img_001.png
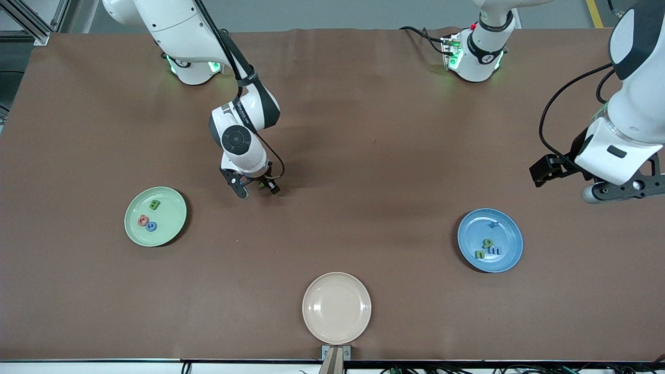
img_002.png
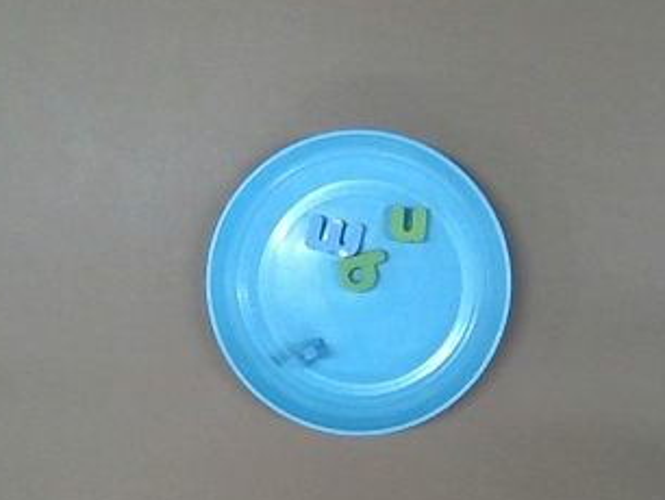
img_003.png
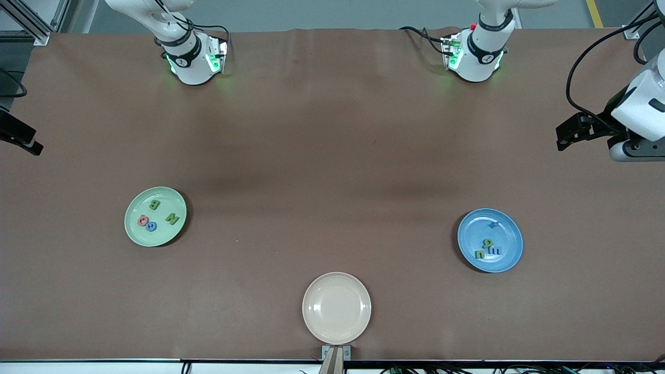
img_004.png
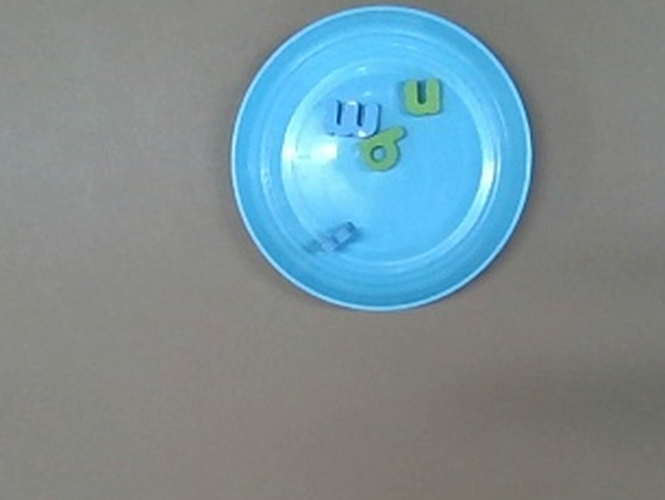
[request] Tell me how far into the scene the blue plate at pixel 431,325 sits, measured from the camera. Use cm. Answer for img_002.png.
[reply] 56.2 centimeters
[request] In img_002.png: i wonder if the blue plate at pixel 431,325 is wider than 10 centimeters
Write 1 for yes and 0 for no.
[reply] 1
